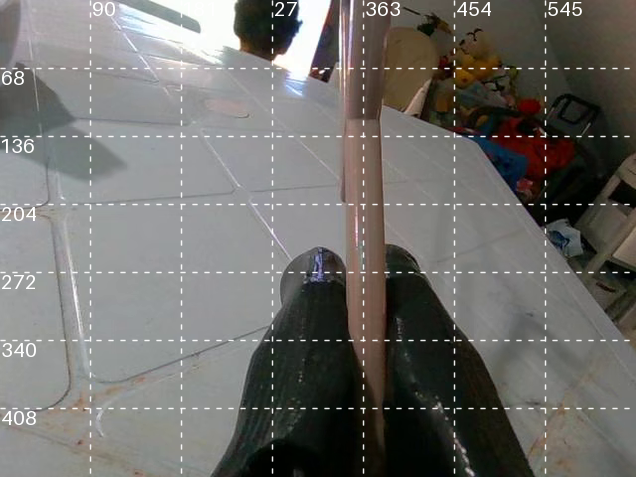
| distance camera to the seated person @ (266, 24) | 40.4 inches |
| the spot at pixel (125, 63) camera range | 16.6 inches |
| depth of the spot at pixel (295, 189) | 11.7 inches |
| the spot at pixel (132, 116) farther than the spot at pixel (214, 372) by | 6.3 inches |
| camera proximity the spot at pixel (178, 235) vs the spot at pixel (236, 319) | the spot at pixel (236, 319) |
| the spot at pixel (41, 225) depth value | 6.9 inches |
